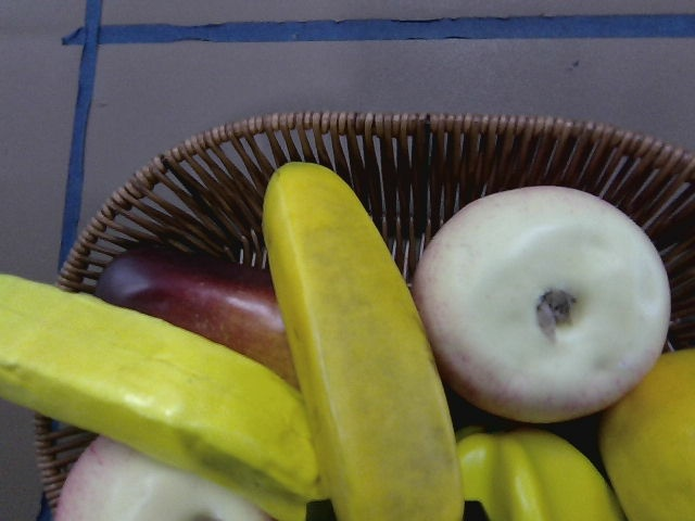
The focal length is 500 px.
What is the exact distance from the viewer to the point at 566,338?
0.473 feet

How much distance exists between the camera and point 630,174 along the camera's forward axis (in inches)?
7.09

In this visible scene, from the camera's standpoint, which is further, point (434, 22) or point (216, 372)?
point (434, 22)

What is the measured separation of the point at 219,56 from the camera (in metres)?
0.25

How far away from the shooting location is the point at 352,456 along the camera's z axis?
128mm

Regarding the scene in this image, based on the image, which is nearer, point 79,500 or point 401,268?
point 79,500

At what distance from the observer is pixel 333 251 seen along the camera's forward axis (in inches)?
6.28

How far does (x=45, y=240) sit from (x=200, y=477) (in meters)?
0.17

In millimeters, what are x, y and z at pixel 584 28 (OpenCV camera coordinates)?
(103, -101, 219)

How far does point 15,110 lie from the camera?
274mm

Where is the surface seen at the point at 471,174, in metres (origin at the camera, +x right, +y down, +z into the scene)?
(0.049, -0.033, 0.198)

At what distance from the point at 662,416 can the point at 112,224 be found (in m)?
0.21

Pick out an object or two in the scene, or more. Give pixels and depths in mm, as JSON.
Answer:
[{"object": "ribbed yellow-green fruit", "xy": [532, 478], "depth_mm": 142}, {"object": "rounded yellow fruit", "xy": [652, 434], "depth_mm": 145}, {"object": "dark purple fruit", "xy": [194, 299], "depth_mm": 182}]

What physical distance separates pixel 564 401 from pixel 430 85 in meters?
0.15

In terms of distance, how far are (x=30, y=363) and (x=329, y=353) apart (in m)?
0.09

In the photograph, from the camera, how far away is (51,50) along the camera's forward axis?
0.27 meters

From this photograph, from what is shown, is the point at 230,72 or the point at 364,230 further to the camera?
the point at 230,72

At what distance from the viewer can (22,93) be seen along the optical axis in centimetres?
27.3
